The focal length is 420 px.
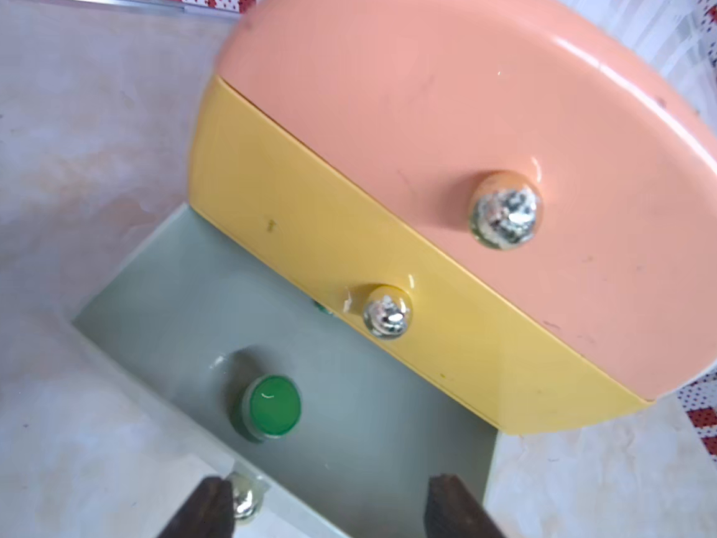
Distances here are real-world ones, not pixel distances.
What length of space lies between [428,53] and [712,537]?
0.54 meters

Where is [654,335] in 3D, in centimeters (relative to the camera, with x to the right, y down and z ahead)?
(10.0, 2.1, 15.2)

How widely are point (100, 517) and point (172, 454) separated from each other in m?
0.04

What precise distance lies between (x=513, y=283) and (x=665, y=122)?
0.07 metres

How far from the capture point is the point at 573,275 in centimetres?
14.5

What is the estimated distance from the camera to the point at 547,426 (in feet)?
0.72

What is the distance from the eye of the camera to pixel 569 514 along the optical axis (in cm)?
36.5

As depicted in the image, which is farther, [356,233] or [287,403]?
[287,403]

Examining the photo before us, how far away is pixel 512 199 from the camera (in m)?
0.13

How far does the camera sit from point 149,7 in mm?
390

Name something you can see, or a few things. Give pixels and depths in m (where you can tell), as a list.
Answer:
- yellow drawer [303,205]: 0.168 m
- grey bottom drawer [342,477]
- drawer knob [244,499]

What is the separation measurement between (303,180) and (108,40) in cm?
30.8

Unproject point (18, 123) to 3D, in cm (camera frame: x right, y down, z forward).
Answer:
(-24.4, -9.8, 28.0)

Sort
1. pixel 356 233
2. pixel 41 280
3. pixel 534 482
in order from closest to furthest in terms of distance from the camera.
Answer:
pixel 356 233 → pixel 41 280 → pixel 534 482

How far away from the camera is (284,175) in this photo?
0.528ft

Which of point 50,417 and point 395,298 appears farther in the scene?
point 50,417

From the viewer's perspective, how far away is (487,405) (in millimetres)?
225

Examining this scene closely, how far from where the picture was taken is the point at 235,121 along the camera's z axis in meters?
0.15
